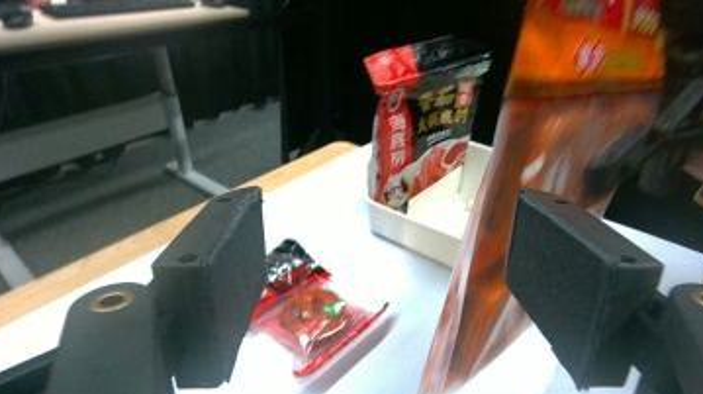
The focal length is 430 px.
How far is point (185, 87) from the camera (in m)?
2.353
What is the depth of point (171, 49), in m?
2.217
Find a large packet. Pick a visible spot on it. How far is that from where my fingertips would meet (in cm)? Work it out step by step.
Where the fingertips would meet: pixel (380, 217), depth ≈ 10.8 cm
Large packet: pixel (423, 73), depth ≈ 42.1 cm
Ahead = object depth - fingertip depth = 42.1 - 10.8 = 31.3 cm
Right of the fingertips ≈ 5.7 cm
Down from the fingertips ≈ -15.6 cm
Total distance = √(ahead² + right² + down²) = √(31.3² + 5.7² + (-15.6)²) = 35.4 cm
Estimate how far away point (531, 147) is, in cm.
16.3
